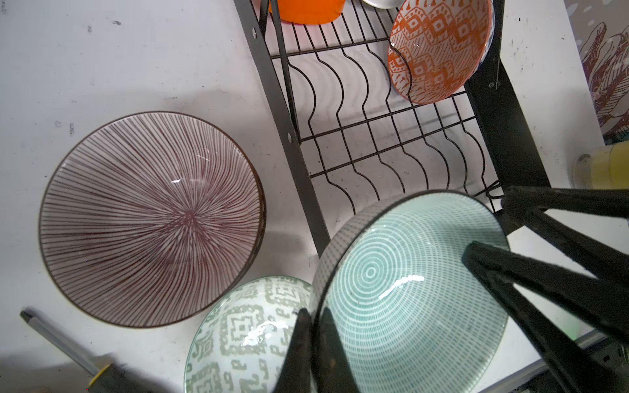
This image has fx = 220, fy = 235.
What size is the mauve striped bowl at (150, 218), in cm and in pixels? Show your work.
Real span ≈ 11.5 cm
Edge pixels: (90, 132), (209, 305)
Span in the image = √((209 - 90)² + (305 - 132)²) = 210 px
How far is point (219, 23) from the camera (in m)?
0.25
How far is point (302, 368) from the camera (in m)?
0.06
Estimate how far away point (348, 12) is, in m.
0.28
